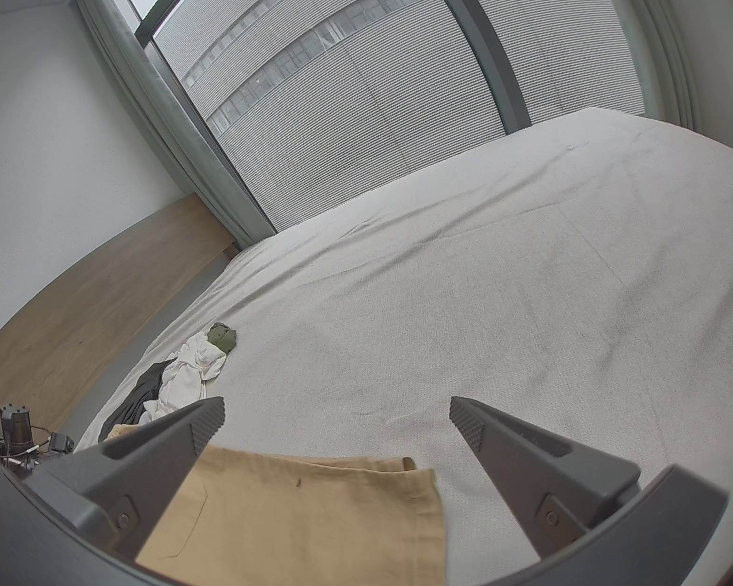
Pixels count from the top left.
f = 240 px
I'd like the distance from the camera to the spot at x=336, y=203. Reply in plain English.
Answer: 123.9 cm.
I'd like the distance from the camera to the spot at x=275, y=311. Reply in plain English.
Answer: 51.8 cm.
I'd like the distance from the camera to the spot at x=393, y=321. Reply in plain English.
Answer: 33.0 cm.
